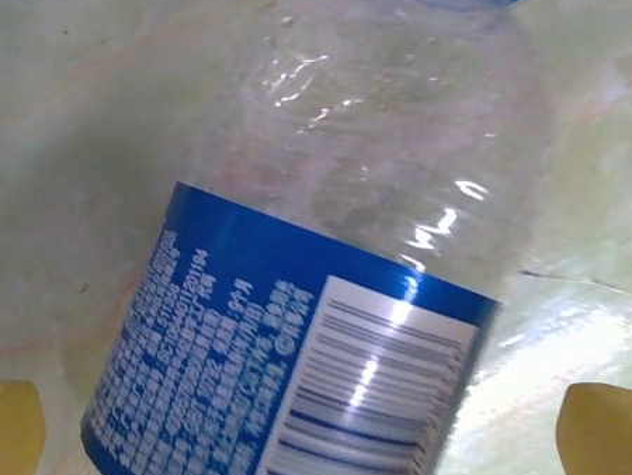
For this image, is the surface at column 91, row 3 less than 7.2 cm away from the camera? no
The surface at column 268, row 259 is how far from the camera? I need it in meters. Estimated at 0.067 m.
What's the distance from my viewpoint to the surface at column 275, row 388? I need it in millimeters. Around 67 mm.
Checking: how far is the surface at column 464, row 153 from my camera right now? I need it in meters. That's 0.113 m.
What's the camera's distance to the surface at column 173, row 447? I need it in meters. 0.067 m or so.
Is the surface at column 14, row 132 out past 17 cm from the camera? no
